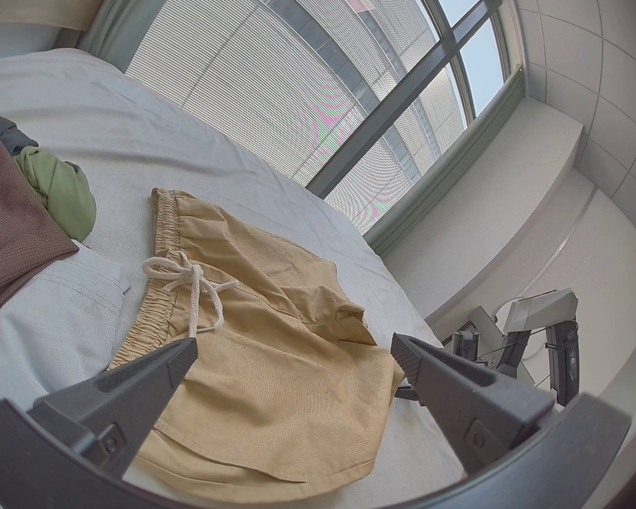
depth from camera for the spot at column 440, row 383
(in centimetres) 6.3 cm, roughly.
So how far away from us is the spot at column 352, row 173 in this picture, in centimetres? Looks like 143.6 cm.
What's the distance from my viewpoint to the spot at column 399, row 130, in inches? I'd estimate 52.6 in.
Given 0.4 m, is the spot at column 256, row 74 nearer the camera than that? no
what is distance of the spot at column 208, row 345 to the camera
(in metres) Estimated at 0.171 m.
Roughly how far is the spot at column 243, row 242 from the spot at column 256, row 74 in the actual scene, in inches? 39.5 in
